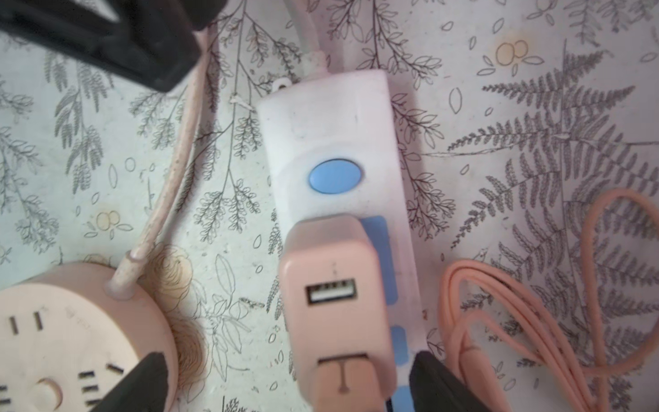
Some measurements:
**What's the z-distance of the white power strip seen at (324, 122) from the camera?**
Around 11.4 cm.

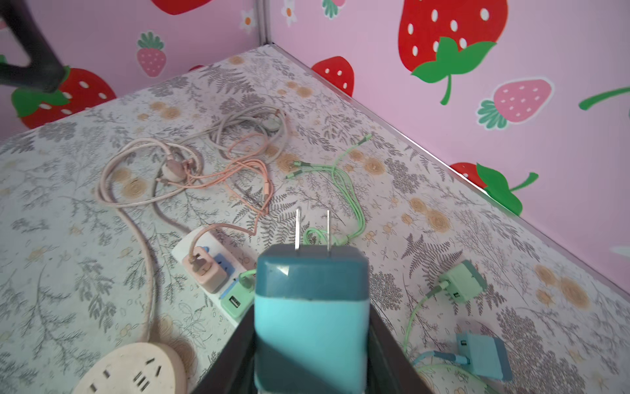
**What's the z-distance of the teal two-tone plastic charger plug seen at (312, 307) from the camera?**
Around 7.6 cm.

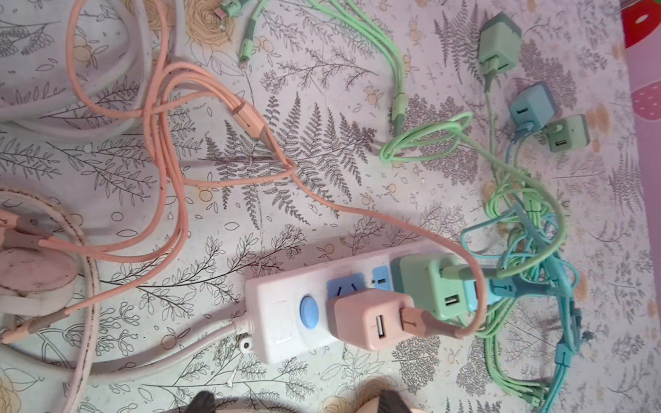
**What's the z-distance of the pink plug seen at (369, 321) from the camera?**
Around 18.8 cm.

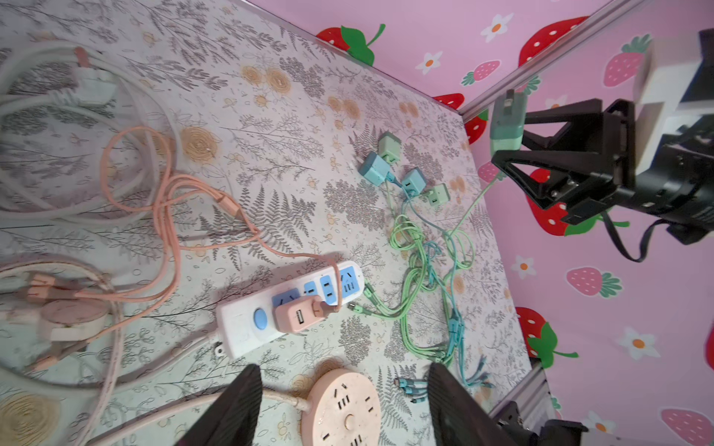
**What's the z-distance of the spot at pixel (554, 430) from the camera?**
Around 41.2 cm.

